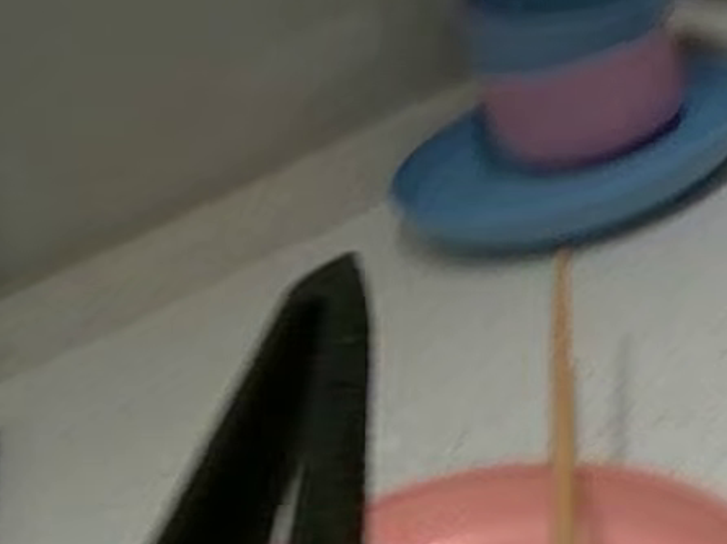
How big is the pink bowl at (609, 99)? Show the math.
Physical size ≈ 9.3 cm
Endpoints: (491, 131), (681, 80)
Size in pixels = √((681 − 491)² + (131 − 80)²) = 197 px
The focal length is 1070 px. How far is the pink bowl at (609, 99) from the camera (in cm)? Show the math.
Depth = focal length × physical size ÷ size in pixels = 1070 × 9.3 ÷ 197 = 50.5 cm
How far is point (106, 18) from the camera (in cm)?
53.7
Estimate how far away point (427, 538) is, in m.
0.311
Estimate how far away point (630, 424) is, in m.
0.351
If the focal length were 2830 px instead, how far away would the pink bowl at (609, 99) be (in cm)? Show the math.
Depth = focal length × physical size ÷ size in pixels = 2830 × 9.3 ÷ 197 = 133.6 cm
